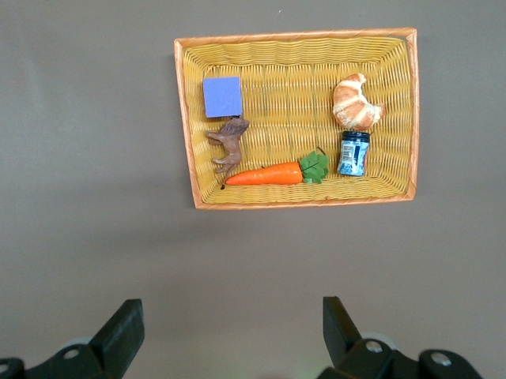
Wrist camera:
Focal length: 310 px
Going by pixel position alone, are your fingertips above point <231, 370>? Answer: Yes
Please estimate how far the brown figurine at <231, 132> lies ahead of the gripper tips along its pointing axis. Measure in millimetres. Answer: 401
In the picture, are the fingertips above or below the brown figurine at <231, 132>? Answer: Below
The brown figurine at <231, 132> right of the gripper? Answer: No
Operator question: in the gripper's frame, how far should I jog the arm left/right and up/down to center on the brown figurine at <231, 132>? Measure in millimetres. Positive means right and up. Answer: -28, 119
